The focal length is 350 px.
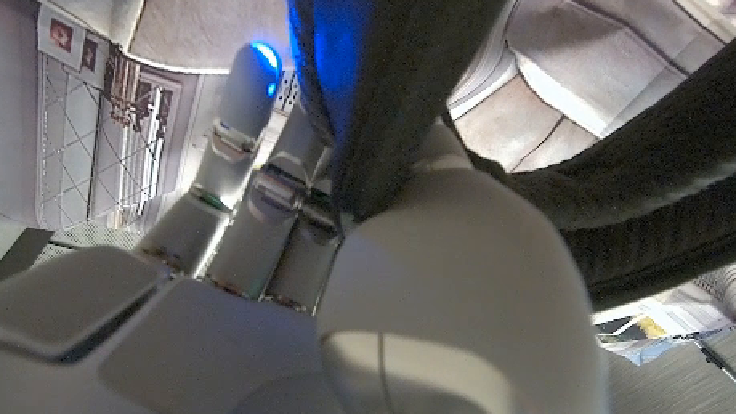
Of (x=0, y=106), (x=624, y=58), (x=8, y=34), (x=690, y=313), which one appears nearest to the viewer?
(x=8, y=34)

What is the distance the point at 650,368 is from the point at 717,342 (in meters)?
0.281

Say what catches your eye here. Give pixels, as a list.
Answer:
- black strap [382,63]

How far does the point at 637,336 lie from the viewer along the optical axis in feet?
3.009

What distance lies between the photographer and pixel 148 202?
528 millimetres

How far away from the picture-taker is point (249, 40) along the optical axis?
0.395 m

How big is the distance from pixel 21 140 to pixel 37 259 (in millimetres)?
961

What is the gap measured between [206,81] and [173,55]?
4.1 cm

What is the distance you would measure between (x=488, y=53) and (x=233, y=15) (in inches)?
12.01

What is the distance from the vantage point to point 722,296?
0.859 metres

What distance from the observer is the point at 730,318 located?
88.2 cm

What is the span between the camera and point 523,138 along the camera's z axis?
0.591m

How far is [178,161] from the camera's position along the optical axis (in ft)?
1.426

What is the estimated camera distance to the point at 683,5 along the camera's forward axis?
50.5 centimetres

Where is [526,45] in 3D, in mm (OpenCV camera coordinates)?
(194, -185, 469)

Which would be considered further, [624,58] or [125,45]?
[624,58]

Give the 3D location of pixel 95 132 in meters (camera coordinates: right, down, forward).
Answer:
(-0.339, -0.086, 0.410)

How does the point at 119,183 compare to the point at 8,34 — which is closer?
the point at 8,34
